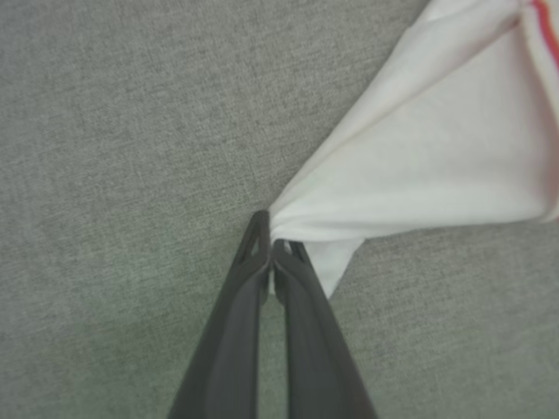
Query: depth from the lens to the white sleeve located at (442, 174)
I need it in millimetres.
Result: From where the picture was taken, the white sleeve located at (442, 174) is about 96 millimetres away.
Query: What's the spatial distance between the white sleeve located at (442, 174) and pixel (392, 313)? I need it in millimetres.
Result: The straight-line distance between the white sleeve located at (442, 174) and pixel (392, 313) is 51 millimetres.
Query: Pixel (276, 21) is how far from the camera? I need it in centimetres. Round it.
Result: In this image, the depth of pixel (276, 21) is roughly 10 centimetres.
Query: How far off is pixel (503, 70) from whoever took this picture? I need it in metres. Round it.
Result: The camera is separated from pixel (503, 70) by 0.10 metres.
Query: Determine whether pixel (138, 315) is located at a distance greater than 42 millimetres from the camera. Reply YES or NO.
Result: YES.
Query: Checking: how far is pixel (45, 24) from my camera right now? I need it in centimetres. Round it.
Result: The depth of pixel (45, 24) is 10 centimetres.
